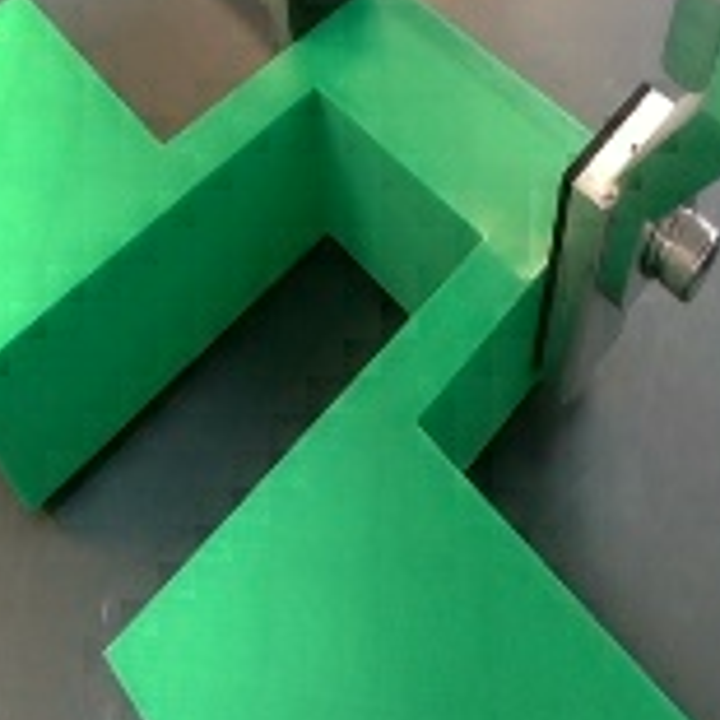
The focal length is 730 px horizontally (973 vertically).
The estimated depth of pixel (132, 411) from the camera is 14.1 centimeters.
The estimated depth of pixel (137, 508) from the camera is 13.8 centimeters.
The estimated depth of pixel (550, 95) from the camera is 17.7 centimeters.
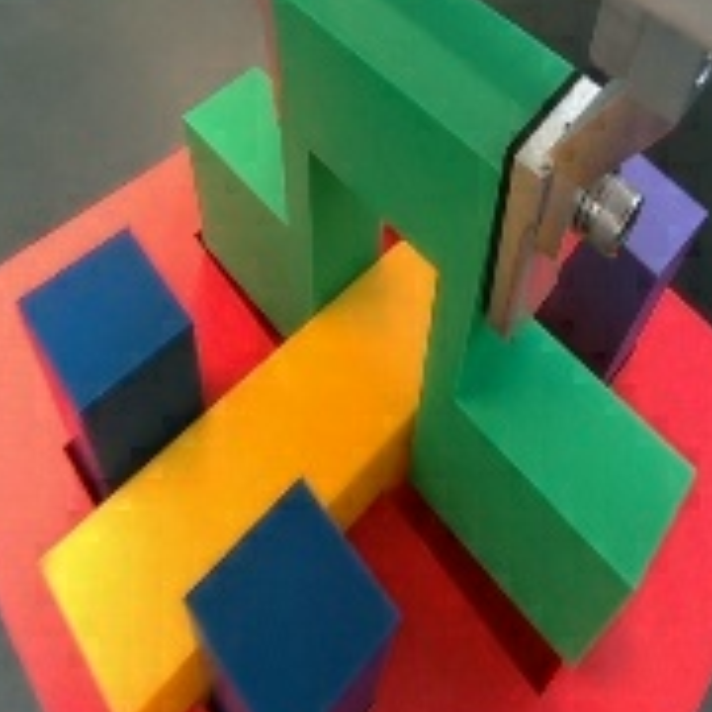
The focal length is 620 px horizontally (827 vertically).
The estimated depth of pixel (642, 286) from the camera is 17.3 centimeters.
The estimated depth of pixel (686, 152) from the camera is 28.6 centimeters.
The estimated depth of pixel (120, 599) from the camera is 14.6 centimeters.
